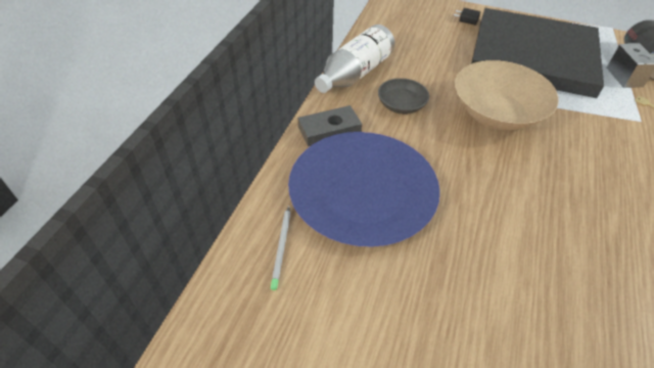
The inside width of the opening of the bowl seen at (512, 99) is 6.8 in.
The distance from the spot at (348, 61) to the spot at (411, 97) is 5.3 in.
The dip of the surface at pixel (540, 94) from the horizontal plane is 53 deg.
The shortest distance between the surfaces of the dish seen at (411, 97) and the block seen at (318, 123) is 2.3 in.
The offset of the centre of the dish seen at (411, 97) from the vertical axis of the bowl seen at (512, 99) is 6.8 in.
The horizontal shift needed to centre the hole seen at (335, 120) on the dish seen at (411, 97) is 5.9 in.
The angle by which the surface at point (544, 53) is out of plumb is 90 deg.
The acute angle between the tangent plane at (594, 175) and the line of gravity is 90 deg.
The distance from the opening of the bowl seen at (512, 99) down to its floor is 1.8 in.
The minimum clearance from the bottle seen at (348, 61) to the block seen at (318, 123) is 1.7 in.
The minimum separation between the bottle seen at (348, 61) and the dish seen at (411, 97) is 1.5 in.
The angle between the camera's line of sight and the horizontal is 49 deg.
